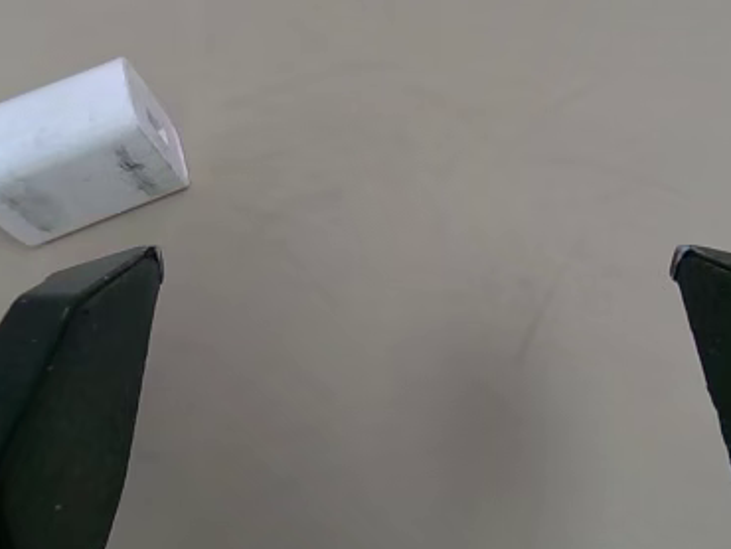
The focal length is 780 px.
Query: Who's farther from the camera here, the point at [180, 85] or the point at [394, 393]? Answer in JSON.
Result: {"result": "point at [180, 85]"}
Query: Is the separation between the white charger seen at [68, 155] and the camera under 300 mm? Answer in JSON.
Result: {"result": true}
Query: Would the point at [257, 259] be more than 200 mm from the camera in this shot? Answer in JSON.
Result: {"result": false}
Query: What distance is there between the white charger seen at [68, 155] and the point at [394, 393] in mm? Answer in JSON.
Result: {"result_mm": 72}
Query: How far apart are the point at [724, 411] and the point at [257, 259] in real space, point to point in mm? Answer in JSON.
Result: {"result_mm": 90}
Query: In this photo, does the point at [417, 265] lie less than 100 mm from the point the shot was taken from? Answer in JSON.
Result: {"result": false}
